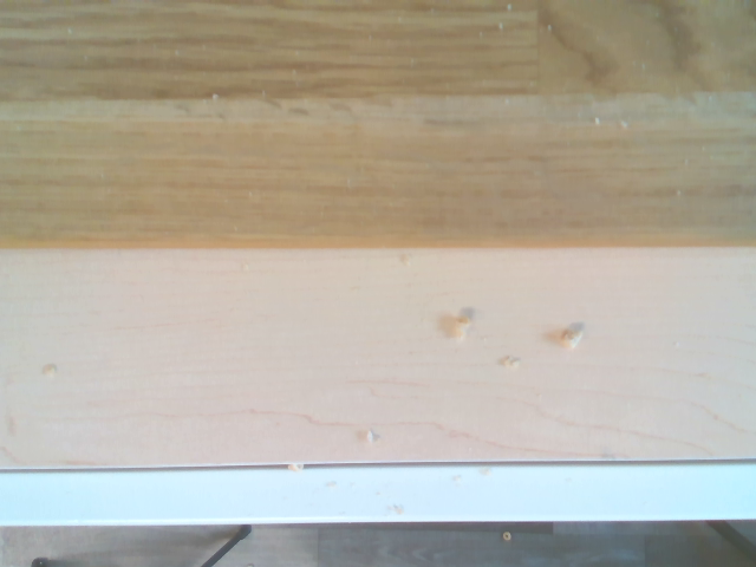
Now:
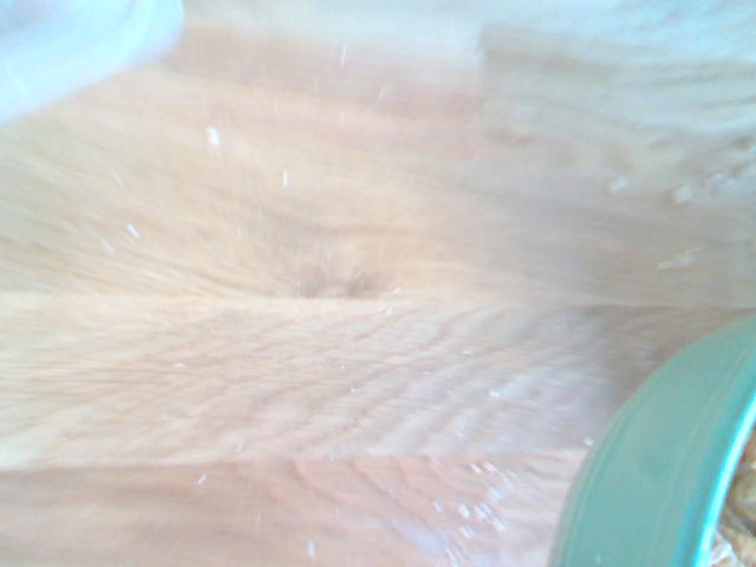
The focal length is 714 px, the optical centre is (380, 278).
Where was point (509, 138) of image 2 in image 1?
out of view
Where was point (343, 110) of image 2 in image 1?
out of view
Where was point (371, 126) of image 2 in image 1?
out of view
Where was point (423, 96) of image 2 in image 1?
out of view
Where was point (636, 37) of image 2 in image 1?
out of view
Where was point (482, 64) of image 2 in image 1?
out of view
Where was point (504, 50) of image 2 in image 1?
out of view
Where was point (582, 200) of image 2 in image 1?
out of view
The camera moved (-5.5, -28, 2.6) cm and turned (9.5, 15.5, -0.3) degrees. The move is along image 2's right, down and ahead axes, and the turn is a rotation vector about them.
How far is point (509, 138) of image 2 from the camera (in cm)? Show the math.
In image 1: out of view, so can't triangulate
Depth ≈ 25.2 cm
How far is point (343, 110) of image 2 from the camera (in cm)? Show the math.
In image 1: out of view, so can't triangulate
Depth ≈ 23.7 cm
